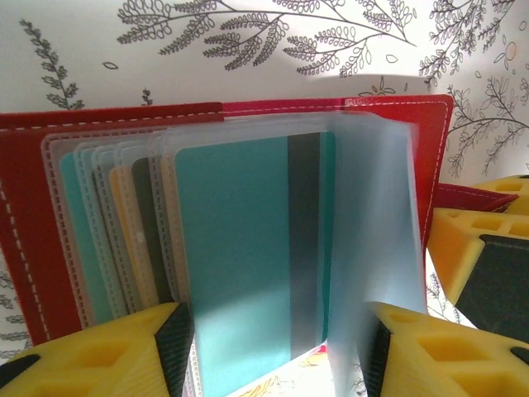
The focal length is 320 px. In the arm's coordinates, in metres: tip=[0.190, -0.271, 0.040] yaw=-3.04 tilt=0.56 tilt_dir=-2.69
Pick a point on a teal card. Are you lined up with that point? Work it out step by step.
Teal card: pixel (240, 249)
Spot straight below the gripper: (256, 299)
Offset right in the picture ≈ -0.005 m
Offset up in the picture ≈ 0.020 m
Picture right, in the arm's axes = (cos(yaw), sin(yaw)) = (cos(-3.04), sin(-3.04)) = (-0.995, -0.101)
Picture up, in the arm's axes = (-sin(yaw), cos(yaw)) = (0.101, -0.995)
Move = offset right · picture right + offset up · picture up = -0.005 · (-0.995, -0.101) + 0.020 · (0.101, -0.995) = (0.007, -0.019) m
Goal = tip + move = (0.190, -0.271) + (0.007, -0.019) = (0.197, -0.290) m
Length of the move = √(0.007² + (-0.019)²) = 0.02025 m
Lined up (within 0.02 m)? 0.02025 ≥ 0.02, so no
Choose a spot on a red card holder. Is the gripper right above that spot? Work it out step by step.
Red card holder: pixel (25, 208)
Spot straight below the gripper: (256, 299)
Offset right in the picture ≈ -0.055 m
Offset up in the picture ≈ 0.038 m
Picture right, in the arm's axes = (cos(yaw), sin(yaw)) = (cos(-3.04), sin(-3.04)) = (-0.995, -0.101)
Picture up, in the arm's axes = (-sin(yaw), cos(yaw)) = (0.101, -0.995)
Move = offset right · picture right + offset up · picture up = -0.055 · (-0.995, -0.101) + 0.038 · (0.101, -0.995) = (0.059, -0.032) m
Goal = tip + move = (0.190, -0.271) + (0.059, -0.032) = (0.249, -0.303) m
Length of the move = √(0.059² + (-0.032)²) = 0.067 m
Lined up (within 0.02 m)? 0.067 ≥ 0.02, so no
